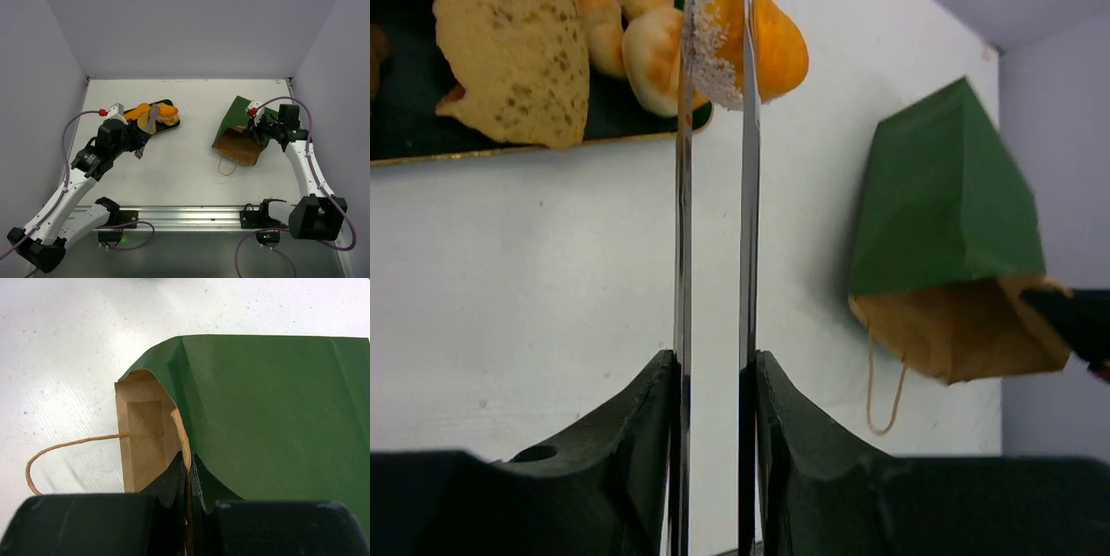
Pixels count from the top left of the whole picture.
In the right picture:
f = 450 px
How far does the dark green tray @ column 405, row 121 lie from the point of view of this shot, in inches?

10.9

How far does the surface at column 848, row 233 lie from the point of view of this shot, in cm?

52.8

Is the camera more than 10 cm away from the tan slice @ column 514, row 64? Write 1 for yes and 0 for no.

1

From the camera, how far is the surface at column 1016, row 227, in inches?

18.5

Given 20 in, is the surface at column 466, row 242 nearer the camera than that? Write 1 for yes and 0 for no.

1

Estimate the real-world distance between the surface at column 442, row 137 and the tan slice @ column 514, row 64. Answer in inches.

2.7

